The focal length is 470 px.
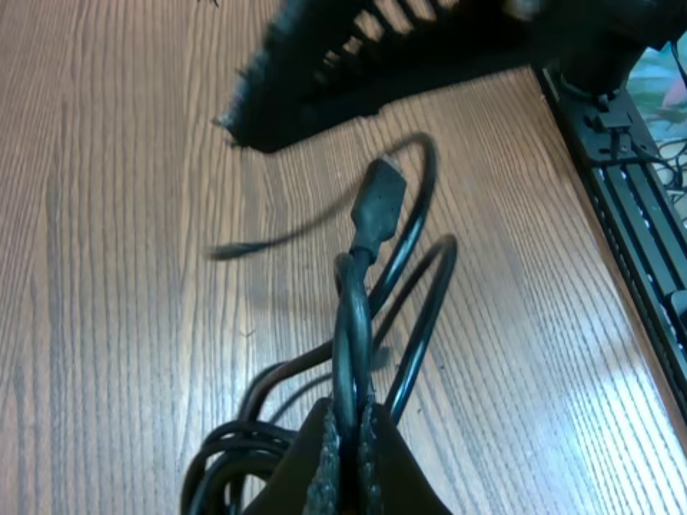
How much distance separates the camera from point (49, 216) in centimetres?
40.8

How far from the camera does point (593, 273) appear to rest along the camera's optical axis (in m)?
0.388

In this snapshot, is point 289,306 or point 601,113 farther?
point 601,113

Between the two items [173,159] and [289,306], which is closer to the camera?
[289,306]

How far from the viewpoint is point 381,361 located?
0.353 metres

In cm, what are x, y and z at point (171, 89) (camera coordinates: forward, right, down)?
(47.5, -17.4, -17.0)

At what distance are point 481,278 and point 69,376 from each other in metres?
0.327

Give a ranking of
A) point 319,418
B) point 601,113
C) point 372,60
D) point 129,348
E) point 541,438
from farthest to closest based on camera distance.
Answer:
point 601,113 → point 129,348 → point 541,438 → point 372,60 → point 319,418

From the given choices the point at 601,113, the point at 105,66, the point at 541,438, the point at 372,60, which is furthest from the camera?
the point at 105,66

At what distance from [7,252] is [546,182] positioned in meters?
0.474

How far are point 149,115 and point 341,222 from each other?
0.223 m

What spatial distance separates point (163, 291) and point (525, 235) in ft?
1.013

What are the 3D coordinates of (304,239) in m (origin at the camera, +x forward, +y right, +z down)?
(0.400, -0.033, -0.015)

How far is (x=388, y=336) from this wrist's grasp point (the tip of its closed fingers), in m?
0.269

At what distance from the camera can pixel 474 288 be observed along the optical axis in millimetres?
381

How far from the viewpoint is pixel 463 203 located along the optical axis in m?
0.417

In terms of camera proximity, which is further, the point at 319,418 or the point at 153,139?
the point at 153,139

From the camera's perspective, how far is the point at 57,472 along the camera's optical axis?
319 mm

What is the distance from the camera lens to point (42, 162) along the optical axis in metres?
0.433

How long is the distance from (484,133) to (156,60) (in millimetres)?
347

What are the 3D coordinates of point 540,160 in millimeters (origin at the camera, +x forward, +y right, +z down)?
(439, 189, -93)

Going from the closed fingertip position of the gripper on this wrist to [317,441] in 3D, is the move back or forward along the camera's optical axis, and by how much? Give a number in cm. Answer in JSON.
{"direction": "back", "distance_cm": 2.2}

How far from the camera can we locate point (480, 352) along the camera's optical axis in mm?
358

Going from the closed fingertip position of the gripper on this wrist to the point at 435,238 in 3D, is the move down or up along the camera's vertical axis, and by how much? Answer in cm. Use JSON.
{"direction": "up", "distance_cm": 5.1}

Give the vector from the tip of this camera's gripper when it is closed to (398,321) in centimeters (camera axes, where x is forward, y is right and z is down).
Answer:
(27.2, 4.2, 1.6)

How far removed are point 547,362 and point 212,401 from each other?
0.254 meters

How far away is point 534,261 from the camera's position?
39.3cm
